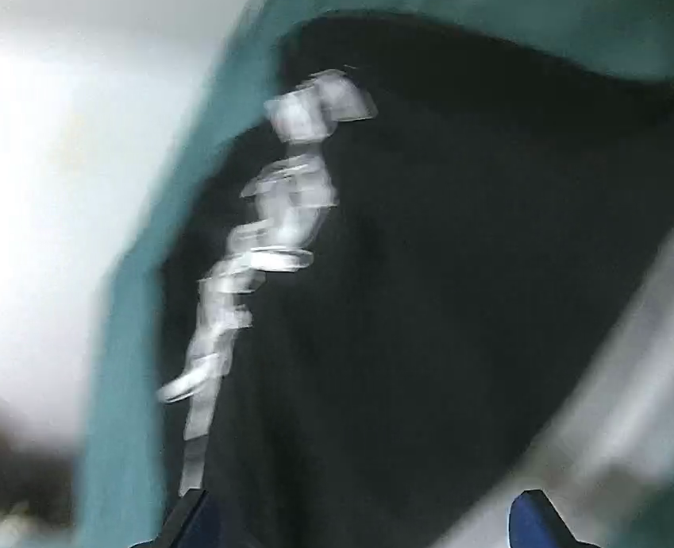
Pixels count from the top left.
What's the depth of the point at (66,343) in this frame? Its depth is about 151 centimeters.
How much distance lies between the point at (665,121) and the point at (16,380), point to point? Roughly 197 centimeters.
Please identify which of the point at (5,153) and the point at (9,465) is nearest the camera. The point at (5,153), I think.
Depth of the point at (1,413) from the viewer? I'd estimate 160 centimeters.
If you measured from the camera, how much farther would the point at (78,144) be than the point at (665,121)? I'd say 95 centimeters.
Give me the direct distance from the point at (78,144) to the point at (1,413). Best guess: 124 centimeters.
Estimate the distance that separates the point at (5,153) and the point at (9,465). ~133 centimeters
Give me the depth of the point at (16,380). About 153 centimeters.
